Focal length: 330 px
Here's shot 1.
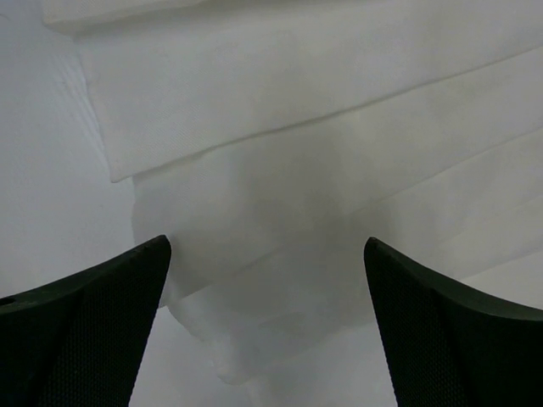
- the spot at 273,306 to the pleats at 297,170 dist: 8.4 cm
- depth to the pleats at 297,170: 19.9 cm
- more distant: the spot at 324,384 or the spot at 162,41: The spot at 324,384
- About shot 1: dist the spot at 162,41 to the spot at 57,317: 15.3 cm
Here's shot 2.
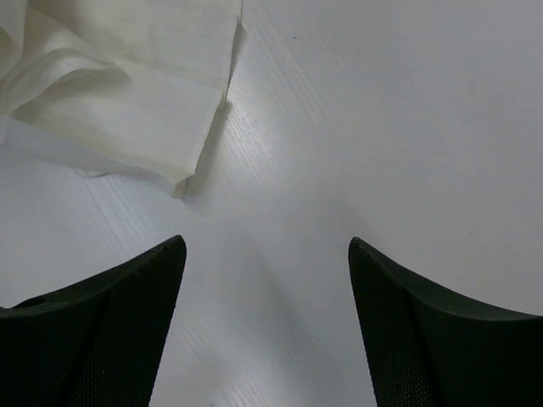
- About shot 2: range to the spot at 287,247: 30.1 cm
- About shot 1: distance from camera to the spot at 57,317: 7.4 cm
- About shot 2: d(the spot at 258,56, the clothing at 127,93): 12.1 cm
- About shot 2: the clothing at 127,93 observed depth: 29.4 cm
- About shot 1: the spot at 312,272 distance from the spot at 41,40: 19.9 cm
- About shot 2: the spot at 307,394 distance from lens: 30.8 cm
